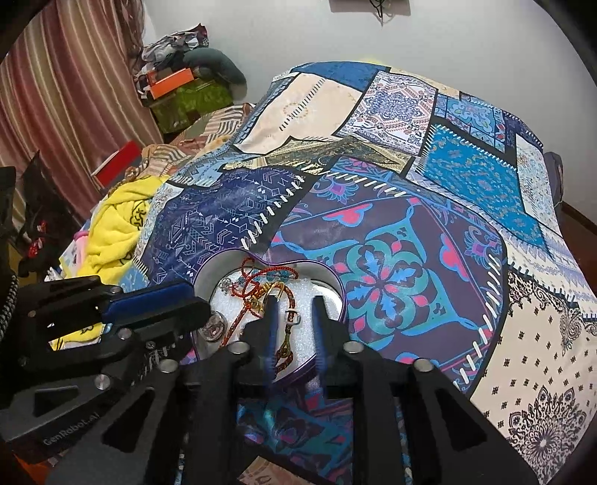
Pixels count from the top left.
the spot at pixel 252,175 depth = 9 inches
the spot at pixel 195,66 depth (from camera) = 40 inches
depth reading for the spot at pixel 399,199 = 7 inches
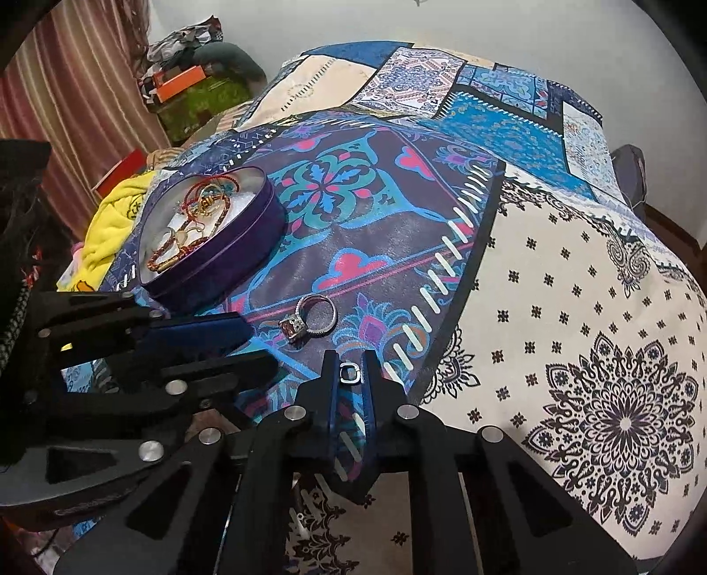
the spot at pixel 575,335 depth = 4 inches
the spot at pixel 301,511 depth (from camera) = 3 inches
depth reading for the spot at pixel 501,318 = 5 inches
